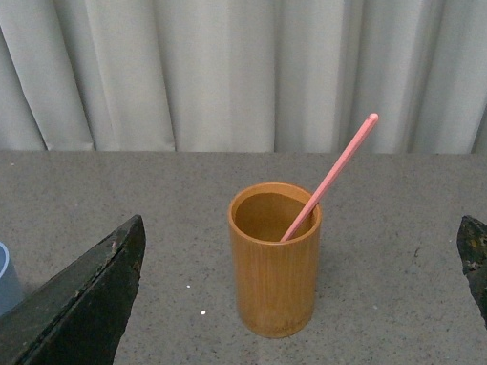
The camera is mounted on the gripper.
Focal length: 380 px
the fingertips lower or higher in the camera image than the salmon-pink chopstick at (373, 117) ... lower
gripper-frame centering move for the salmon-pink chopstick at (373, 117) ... right: 0.079 m and down: 0.066 m
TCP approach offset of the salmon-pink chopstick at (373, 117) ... 0.196 m
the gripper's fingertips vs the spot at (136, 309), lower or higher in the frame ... higher
